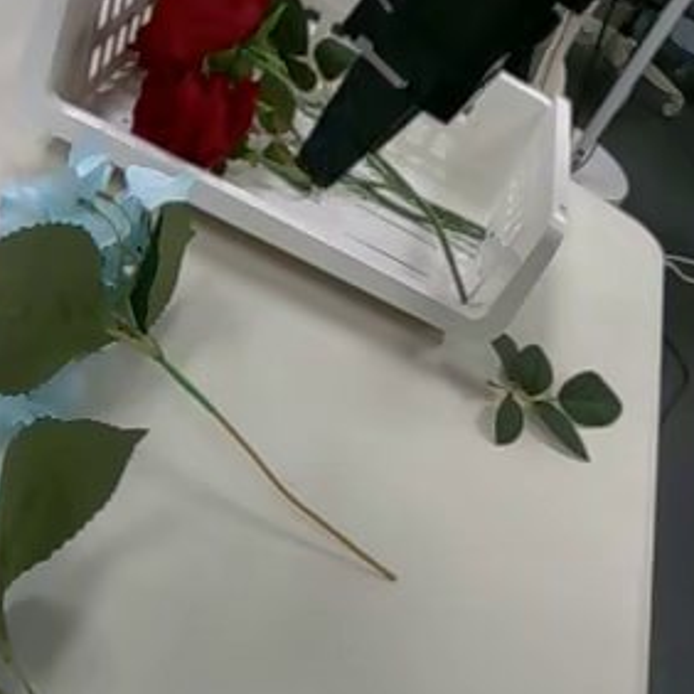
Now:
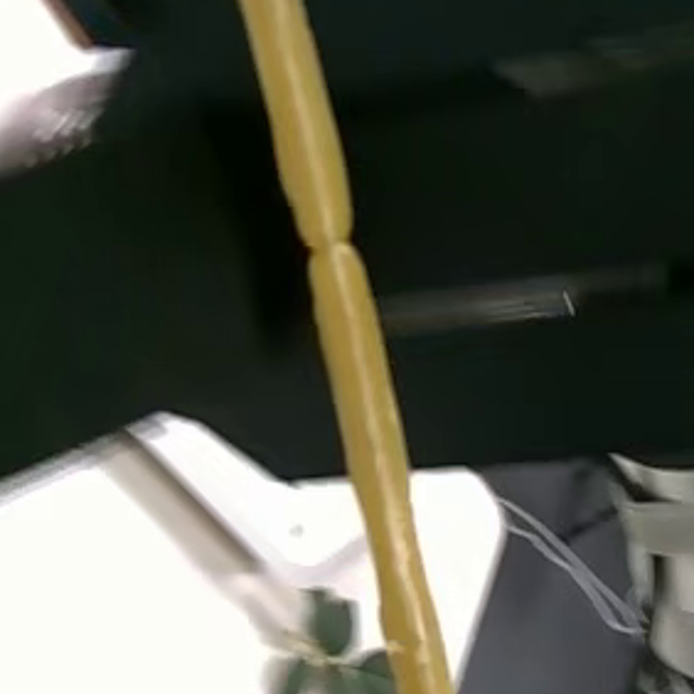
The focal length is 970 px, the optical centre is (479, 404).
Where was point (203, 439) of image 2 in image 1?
[352, 246]
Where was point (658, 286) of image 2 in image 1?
moved
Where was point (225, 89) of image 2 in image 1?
moved
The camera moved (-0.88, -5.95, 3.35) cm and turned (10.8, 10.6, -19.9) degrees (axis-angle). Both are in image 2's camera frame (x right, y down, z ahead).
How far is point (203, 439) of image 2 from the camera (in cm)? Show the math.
In image 1: (352, 246)
Lens distortion: small
Corrected for the turn = (352, 246) rotated by (-10.8, -10.6, 19.9) degrees = (202, 359)
Disparity in y = 359 - 439 = -80 px
Pixels from centre = 359 - 404 = -45 px
Depth = (focal length × move down - pixels from centre × move ahead) / disparity = (970 × (-5.95) - (-45) × 3.35) / (-80) = (-5771.5 - (-150.75)) / (-80) = -5620.75 / (-80) = 70.3 cm
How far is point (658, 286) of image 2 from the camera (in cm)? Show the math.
In image 1: it moved, so can't triangulate
Depth by eye ≈ 10.4 cm
